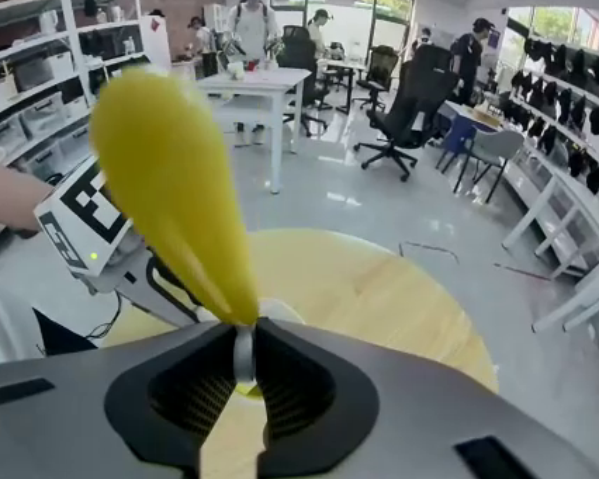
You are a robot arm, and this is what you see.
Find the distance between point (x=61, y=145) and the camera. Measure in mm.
1160 mm
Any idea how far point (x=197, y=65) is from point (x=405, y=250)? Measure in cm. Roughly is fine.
444 cm
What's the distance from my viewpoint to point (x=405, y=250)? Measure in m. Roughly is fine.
1.44 m
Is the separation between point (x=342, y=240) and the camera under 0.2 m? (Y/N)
N
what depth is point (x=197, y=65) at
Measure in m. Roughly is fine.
2.90 m
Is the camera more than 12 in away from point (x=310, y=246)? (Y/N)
Y
